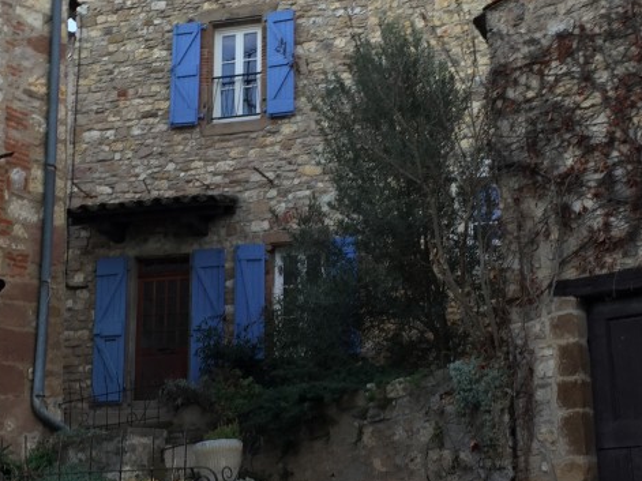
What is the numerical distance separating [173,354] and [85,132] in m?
2.90

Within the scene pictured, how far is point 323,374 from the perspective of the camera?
10.5 meters

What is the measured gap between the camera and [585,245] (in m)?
8.47

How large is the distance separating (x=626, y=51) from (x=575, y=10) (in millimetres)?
579

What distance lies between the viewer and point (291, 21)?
13.5 m

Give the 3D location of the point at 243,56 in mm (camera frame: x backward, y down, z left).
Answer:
(-13898, -2052, 866)

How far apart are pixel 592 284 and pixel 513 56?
6.33ft

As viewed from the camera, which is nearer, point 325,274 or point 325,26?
point 325,274

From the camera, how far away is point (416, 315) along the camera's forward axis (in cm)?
1084

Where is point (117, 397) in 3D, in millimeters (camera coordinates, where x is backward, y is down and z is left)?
(-12660, 1582, 2052)

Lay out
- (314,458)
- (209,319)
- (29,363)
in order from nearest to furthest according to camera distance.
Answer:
(29,363) → (314,458) → (209,319)

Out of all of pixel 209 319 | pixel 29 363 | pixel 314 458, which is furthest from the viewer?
pixel 209 319

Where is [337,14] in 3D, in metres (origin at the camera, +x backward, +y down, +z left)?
(-13.47, -2.45, -0.18)

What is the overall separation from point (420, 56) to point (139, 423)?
4226 mm

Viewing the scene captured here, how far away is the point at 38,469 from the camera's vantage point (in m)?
6.86

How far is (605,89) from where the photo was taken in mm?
8581

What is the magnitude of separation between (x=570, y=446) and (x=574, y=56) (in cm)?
272

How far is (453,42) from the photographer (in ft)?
42.5

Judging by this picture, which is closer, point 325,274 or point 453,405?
point 453,405

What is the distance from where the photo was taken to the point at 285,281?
12.3 m

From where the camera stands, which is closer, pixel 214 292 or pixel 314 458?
pixel 314 458

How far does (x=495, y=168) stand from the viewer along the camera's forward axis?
923 centimetres

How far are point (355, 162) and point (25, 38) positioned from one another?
139 inches
